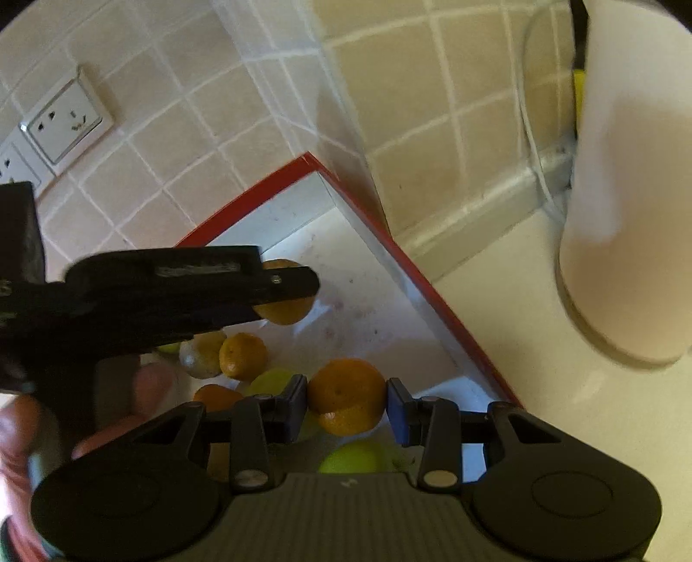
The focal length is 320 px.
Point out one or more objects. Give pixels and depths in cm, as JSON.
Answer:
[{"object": "orange", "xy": [347, 396], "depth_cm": 11.9}, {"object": "box", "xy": [402, 255], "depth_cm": 17.5}]

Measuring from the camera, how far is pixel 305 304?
0.20m

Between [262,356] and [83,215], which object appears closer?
[262,356]

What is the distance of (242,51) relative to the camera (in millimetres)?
240

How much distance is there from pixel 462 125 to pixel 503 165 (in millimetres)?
72

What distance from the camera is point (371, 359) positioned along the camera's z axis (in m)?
0.21

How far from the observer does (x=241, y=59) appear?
0.26m

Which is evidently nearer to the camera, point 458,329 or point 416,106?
point 458,329

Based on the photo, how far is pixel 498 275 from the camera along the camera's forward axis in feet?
0.88

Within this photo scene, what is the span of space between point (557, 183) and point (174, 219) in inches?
17.03

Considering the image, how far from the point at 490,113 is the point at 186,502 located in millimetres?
285

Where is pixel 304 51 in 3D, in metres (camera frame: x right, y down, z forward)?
(-0.025, -0.152, 0.151)

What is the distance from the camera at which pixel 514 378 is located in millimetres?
217

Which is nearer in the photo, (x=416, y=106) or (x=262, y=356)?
(x=416, y=106)

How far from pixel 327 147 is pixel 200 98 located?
0.17 metres

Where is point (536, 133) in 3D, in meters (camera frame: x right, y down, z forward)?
(0.180, -0.162, 0.239)

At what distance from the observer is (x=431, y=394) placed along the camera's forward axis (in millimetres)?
189

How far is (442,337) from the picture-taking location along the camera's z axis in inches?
7.38
